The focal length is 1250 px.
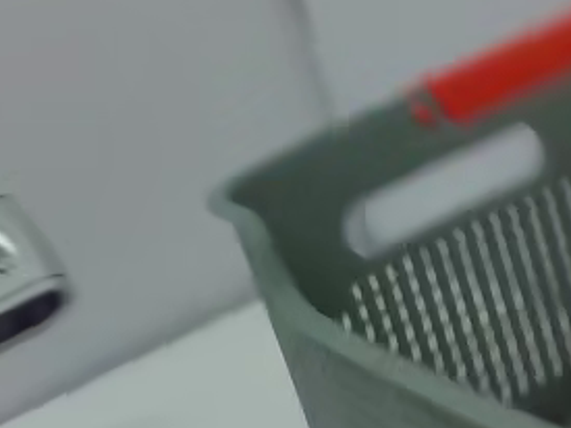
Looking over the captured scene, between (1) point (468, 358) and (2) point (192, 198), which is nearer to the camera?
(1) point (468, 358)

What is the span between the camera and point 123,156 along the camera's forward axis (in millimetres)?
931

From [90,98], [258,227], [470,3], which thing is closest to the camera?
[258,227]

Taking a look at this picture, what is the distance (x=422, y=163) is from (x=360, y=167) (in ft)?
0.11

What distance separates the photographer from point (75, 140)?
3.000 ft

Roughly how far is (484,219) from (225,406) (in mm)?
265

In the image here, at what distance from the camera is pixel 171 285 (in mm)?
964

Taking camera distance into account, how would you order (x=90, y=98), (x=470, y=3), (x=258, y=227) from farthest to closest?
(x=90, y=98) > (x=470, y=3) > (x=258, y=227)

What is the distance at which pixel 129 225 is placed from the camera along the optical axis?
0.94 m

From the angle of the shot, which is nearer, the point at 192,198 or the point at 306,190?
the point at 306,190

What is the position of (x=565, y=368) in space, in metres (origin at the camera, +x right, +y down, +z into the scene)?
(0.142, 0.079, 0.644)

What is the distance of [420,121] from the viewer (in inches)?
23.51

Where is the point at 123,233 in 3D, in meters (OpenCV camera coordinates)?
(-0.122, 0.015, 0.942)

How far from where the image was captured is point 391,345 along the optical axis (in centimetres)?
60.7

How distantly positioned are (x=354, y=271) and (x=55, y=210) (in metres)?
0.38

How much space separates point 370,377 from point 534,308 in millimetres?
226

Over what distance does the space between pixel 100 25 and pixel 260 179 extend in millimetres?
391

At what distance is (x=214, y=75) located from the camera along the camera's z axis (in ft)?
3.11

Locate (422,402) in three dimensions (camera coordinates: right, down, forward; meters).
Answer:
(0.043, 0.059, 0.395)

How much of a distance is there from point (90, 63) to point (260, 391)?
274 mm

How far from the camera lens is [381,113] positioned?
58.8cm

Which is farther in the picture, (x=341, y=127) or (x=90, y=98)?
(x=90, y=98)

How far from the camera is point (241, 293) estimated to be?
986 millimetres
